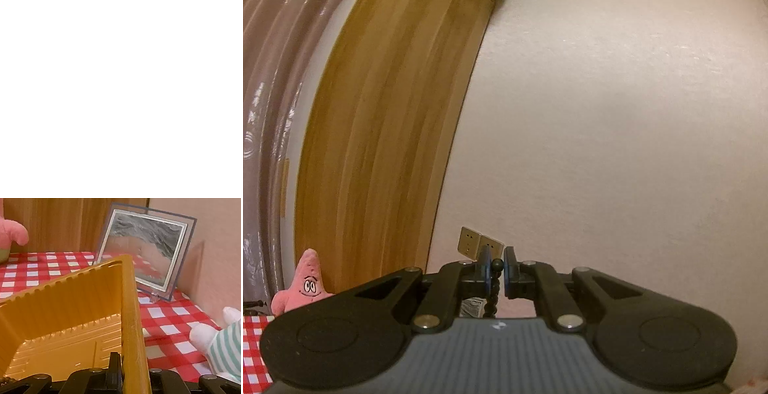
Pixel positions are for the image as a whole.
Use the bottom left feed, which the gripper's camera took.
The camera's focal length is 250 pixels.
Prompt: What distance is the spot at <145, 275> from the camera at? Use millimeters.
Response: 519mm

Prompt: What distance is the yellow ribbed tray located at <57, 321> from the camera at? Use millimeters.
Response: 298mm

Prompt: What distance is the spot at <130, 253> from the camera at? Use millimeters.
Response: 543mm

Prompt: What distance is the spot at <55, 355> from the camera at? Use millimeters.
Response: 256mm

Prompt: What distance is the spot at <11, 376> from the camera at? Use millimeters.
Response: 245mm

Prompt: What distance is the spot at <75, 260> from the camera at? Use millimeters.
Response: 677mm

